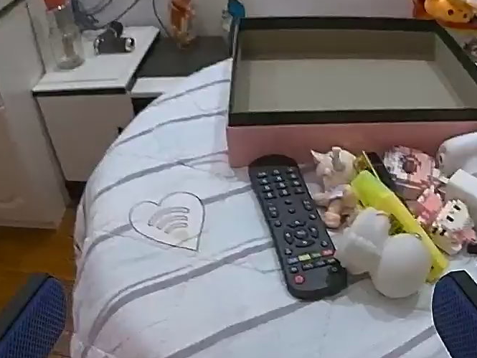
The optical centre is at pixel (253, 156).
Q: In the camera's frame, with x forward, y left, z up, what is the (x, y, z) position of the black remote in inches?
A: (13.6, -1.6, -2.4)
